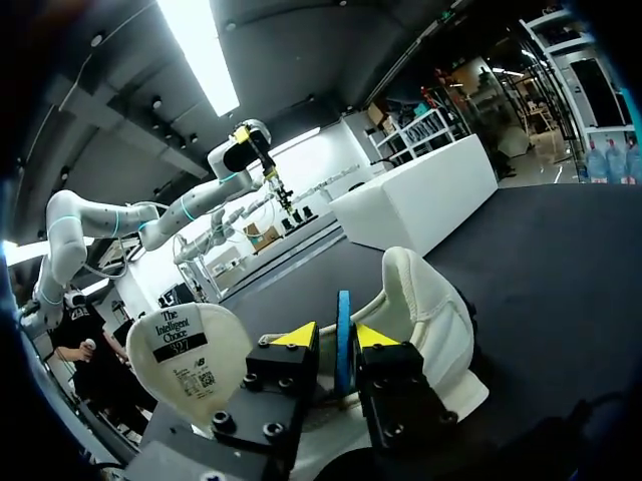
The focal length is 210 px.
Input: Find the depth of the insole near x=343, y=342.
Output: ~10.7 cm
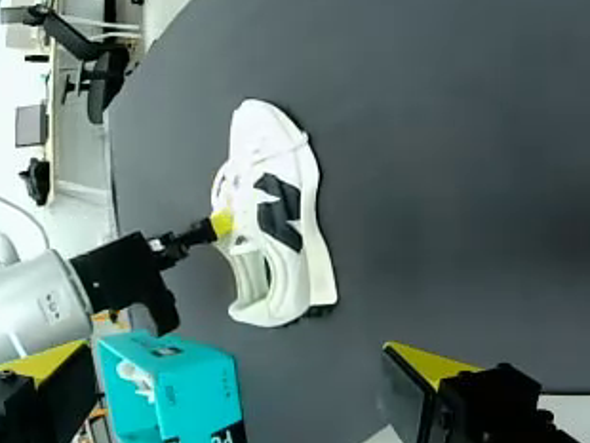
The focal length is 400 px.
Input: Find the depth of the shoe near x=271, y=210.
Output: ~44.9 cm
